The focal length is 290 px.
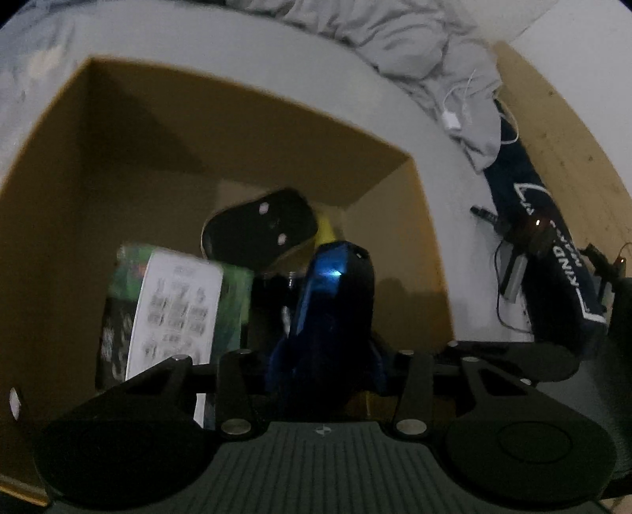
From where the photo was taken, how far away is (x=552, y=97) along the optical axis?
75.9cm

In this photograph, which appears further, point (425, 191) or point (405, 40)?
point (405, 40)

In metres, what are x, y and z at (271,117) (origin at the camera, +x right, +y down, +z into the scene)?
(-0.044, -0.120, 0.205)

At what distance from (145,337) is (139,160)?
0.594 ft

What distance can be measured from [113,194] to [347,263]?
0.22 meters

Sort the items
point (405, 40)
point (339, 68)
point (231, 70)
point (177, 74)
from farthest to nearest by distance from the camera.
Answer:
point (405, 40)
point (339, 68)
point (231, 70)
point (177, 74)

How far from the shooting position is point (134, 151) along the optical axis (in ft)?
0.68

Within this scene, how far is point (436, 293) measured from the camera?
0.22 m

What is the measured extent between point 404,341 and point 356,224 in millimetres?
146

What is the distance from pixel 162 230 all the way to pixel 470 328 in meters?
0.42

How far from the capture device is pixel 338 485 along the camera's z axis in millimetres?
42

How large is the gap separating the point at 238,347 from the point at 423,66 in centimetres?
84.9

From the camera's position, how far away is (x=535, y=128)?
0.84 metres

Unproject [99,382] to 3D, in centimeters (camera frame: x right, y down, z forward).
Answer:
(-13.1, 6.4, 12.3)

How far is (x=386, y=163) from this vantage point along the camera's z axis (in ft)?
0.88

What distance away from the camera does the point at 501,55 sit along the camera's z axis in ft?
3.05

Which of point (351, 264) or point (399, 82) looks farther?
point (399, 82)

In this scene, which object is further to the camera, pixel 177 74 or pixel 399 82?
pixel 399 82

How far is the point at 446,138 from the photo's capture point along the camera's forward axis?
702 millimetres

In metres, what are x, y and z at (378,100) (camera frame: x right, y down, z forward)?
(0.110, -0.375, 0.562)

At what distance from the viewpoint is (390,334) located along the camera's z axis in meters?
0.26

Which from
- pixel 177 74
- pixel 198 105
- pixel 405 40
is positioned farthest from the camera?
pixel 405 40

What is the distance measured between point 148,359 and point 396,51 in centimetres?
85.2
